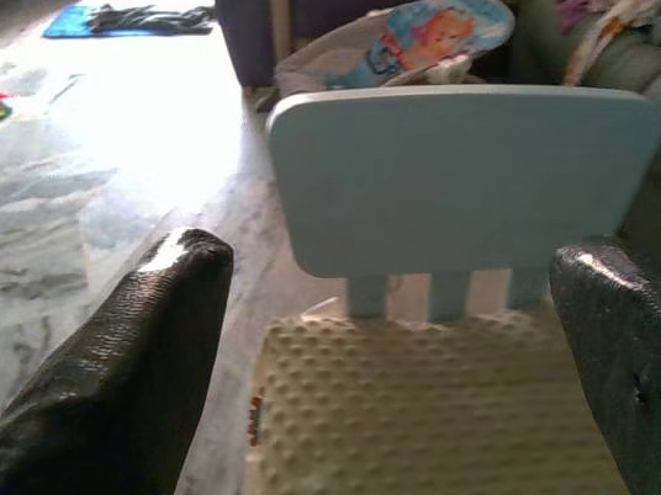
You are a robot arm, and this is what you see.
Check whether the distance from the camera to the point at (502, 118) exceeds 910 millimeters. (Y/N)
N.

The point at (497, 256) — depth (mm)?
Roughly 531 millimeters.

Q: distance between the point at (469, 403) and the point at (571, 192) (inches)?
Roughly 9.1 inches.

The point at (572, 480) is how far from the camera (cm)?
Roughly 42.1 centimeters.

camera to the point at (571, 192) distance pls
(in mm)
Roughly 491 millimeters.

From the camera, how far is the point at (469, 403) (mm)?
Roughly 473 millimeters.

